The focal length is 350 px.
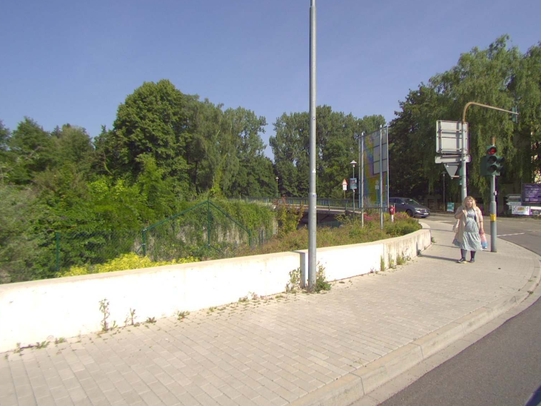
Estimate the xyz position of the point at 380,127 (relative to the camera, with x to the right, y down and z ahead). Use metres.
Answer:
(3.62, -2.39, 11.62)

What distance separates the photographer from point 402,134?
144 ft

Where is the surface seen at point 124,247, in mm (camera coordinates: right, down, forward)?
(-8278, 2439, 20119)

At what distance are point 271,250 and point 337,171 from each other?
203ft

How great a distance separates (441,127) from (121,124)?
4107 centimetres

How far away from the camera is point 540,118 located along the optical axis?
1235 inches

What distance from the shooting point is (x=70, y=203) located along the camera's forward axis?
17.8 metres

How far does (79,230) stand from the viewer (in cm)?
1784

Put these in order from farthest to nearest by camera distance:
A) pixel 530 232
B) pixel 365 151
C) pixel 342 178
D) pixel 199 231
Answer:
1. pixel 342 178
2. pixel 199 231
3. pixel 530 232
4. pixel 365 151

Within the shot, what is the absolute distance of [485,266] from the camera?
317 inches

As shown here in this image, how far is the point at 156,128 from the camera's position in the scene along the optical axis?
45.0 m

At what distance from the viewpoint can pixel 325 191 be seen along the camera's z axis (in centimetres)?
7163

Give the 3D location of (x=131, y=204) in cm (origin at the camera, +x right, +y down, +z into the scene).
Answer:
(-835, 9, 2130)

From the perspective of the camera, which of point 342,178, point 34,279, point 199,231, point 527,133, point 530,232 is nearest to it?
point 34,279

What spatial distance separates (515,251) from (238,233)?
71.6 ft

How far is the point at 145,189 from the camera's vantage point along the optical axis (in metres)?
22.6

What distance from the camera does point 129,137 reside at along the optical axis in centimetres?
4553

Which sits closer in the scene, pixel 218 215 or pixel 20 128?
pixel 218 215

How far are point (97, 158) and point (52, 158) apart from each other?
203 inches

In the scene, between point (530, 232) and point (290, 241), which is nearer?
point (290, 241)

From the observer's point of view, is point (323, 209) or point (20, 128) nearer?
point (323, 209)

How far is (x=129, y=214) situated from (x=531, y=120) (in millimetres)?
34686

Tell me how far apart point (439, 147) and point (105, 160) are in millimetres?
45220
